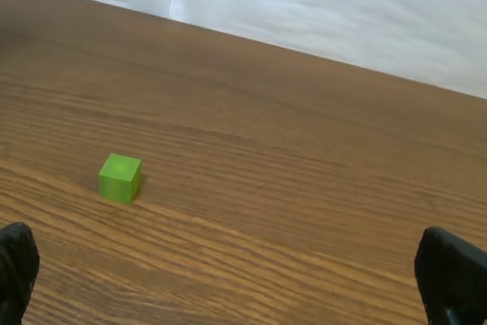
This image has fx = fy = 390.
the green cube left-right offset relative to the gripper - left 8.6 cm
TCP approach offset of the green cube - 17.6 cm
